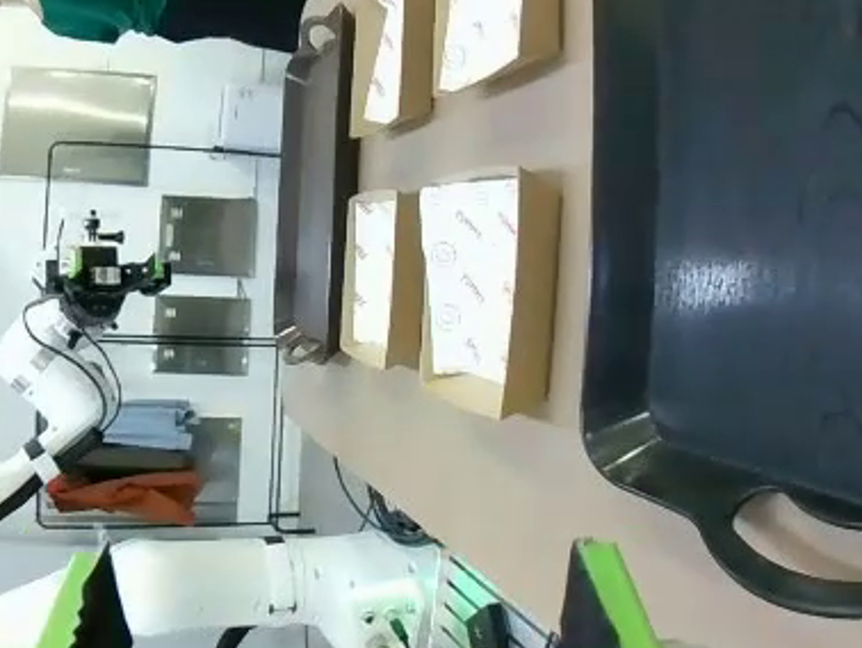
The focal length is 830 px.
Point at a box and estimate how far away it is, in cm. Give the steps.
Location: (491, 316)
Edge pixels: (490, 172), (490, 416)
Size in pixels = 416 - 172 = 244 px
True size ≈ 14.7 cm
Distance from the camera = focal length × true size / size in pixels = 830 × 14.7 / 244 = 50.0 cm
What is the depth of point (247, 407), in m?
4.317
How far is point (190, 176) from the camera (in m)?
4.219
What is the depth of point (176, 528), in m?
4.081
